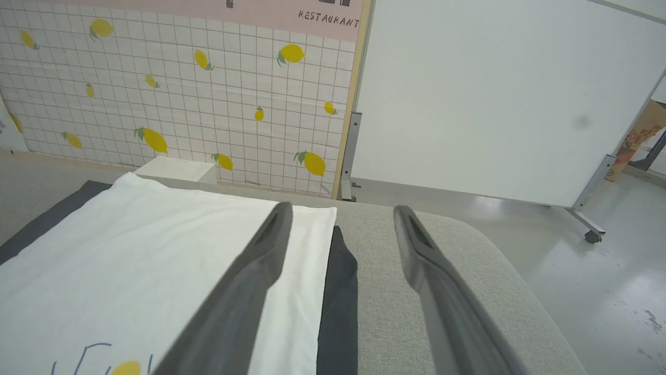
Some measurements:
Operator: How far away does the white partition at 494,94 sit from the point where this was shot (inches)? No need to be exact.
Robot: 38
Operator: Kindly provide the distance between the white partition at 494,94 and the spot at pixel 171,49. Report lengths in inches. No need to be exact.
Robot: 45
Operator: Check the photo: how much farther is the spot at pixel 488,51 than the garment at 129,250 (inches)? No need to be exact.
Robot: 23
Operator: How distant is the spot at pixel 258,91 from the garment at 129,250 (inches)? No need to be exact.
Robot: 26
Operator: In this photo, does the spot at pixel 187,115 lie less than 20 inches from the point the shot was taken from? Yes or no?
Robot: no
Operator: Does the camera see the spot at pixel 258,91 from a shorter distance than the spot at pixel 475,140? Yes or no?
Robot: yes
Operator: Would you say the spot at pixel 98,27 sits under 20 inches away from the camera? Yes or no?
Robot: no
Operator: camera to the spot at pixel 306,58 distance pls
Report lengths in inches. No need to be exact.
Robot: 31
